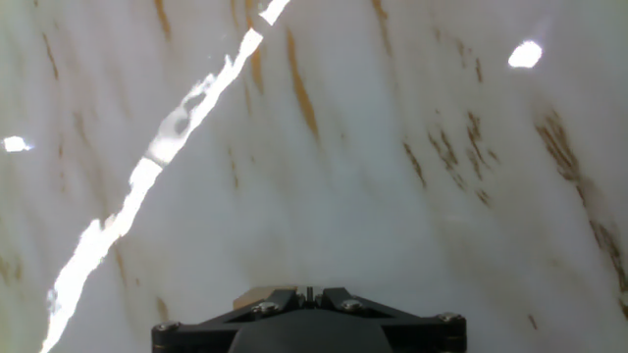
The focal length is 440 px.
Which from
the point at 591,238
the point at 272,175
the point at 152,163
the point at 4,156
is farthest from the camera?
the point at 4,156

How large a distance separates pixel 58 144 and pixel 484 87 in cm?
29.1

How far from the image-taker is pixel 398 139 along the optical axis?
0.264 metres

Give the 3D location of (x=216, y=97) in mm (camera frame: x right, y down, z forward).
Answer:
(-66, -50, 293)

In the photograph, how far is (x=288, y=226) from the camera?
0.909 feet

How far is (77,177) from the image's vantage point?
316 mm

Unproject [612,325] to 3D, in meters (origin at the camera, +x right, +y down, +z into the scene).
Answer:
(0.156, 0.081, 0.234)

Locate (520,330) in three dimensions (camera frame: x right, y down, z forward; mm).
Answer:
(112, 87, 244)

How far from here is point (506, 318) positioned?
0.808 feet

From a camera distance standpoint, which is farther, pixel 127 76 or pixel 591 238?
pixel 127 76

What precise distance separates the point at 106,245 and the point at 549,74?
300 mm

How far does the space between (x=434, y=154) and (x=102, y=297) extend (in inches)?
9.52

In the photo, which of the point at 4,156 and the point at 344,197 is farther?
the point at 4,156

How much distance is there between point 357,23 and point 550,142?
131 millimetres

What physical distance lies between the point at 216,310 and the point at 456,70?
210 mm

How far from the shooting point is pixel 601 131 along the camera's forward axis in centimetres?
23.8

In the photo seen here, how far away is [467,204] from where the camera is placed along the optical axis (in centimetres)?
25.3

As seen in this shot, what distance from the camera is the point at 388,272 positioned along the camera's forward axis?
26.2 cm

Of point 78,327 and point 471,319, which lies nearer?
point 471,319

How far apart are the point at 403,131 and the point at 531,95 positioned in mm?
72

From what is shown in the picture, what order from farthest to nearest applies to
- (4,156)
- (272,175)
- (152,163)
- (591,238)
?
(4,156) → (152,163) → (272,175) → (591,238)

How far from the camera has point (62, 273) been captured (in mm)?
316

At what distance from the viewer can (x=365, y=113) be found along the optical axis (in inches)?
10.59
